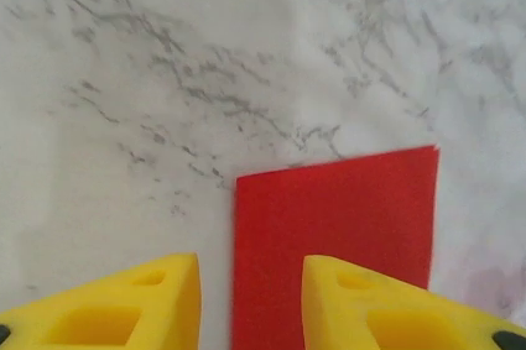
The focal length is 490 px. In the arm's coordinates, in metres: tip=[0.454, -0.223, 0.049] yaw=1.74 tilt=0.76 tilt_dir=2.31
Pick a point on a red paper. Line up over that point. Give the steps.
Red paper: at (363, 210)
Where the gripper would land: (165, 229)
Offset right in the picture ≈ 0.076 m
Offset up in the picture ≈ -0.009 m (measured parallel to the ground, though from here the point appears above the landing spot)
Picture right, in the arm's axes = (cos(yaw), sin(yaw)) = (cos(1.74), sin(1.74)) = (-0.168, 0.986)
Picture up, in the arm's axes = (-sin(yaw), cos(yaw)) = (-0.986, -0.168)
Move = offset right × picture right + offset up × picture up = 0.076 × (-0.168, 0.986) + (-0.009) × (-0.986, -0.168) = (-0.004, 0.076) m
New position = tip + move = (0.454, -0.223) + (-0.004, 0.076) = (0.450, -0.147) m
Length of the move = √((-0.004)² + 0.076²) = 0.076 m
Already lined up (within 0.02 m)? 0.076 ≥ 0.02, so no
